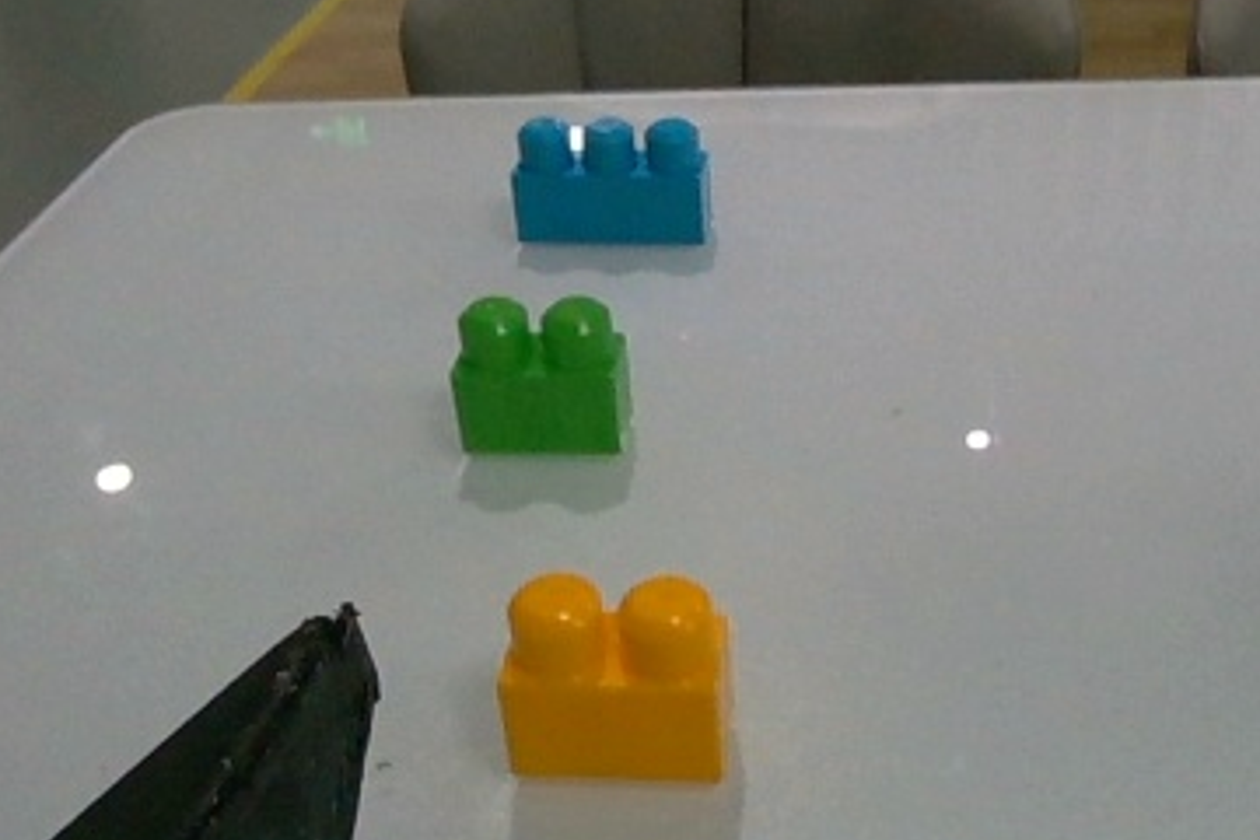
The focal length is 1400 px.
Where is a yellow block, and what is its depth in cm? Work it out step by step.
Position in the image: (614, 680)
Edge pixels: (498, 680), (726, 680)
Apparent span = 726 − 498 = 228 px
True span ≈ 6.5 cm
Depth = focal length × true span / apparent span = 1400 × 6.5 / 228 = 39.9 cm
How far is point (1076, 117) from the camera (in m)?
0.853
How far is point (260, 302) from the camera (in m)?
0.677
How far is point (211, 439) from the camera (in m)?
0.576
